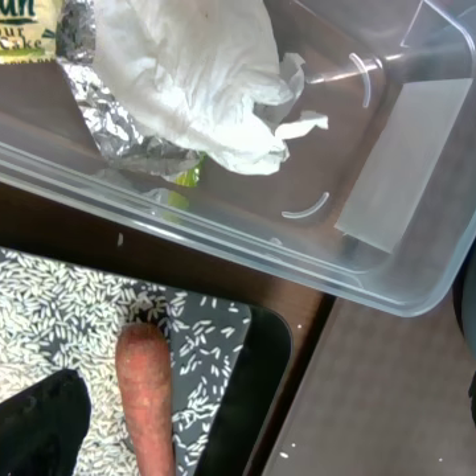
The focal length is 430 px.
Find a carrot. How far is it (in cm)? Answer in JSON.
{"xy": [143, 352], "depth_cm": 21.1}
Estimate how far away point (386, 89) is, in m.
0.25
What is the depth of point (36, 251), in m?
0.21
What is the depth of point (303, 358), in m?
0.28
